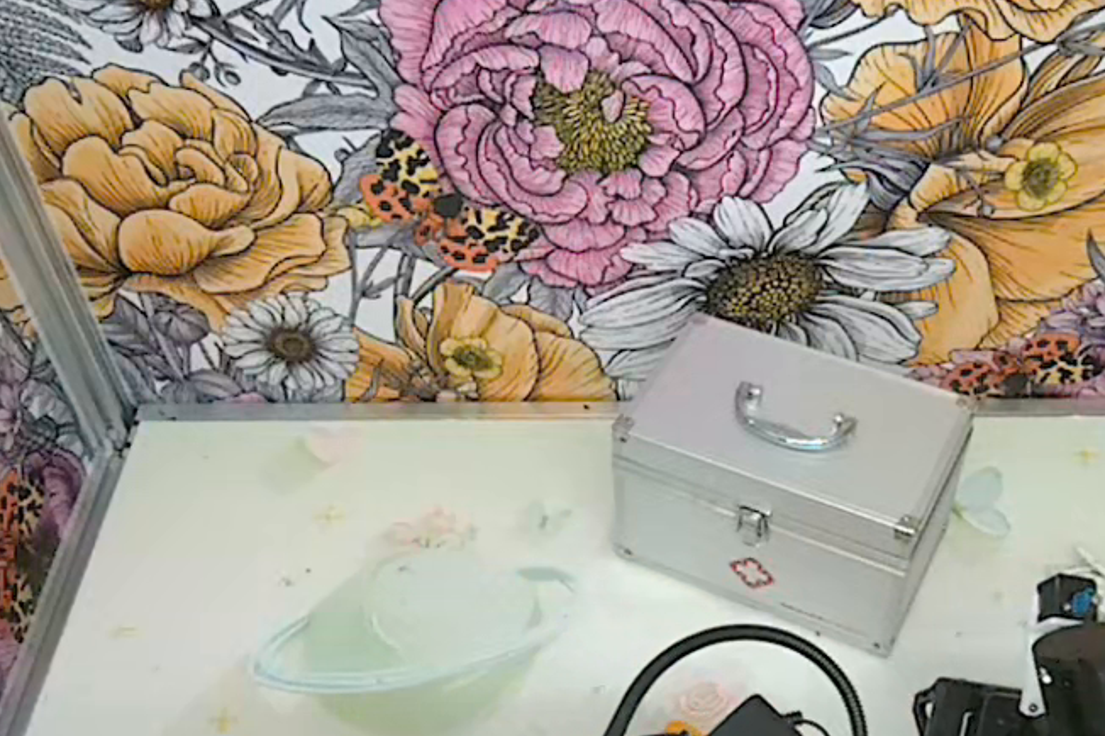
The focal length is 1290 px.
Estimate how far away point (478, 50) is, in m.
0.992
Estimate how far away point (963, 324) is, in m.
1.200
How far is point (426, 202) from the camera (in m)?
1.095
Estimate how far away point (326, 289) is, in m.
1.169
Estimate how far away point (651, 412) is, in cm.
102.0
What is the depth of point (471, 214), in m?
1.105
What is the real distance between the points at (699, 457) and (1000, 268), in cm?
36.6
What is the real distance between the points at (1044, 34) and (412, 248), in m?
0.552
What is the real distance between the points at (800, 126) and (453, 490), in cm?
44.8
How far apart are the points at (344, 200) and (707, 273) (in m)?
0.320
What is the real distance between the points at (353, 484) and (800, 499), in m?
0.461
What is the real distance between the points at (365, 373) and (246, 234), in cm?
18.3
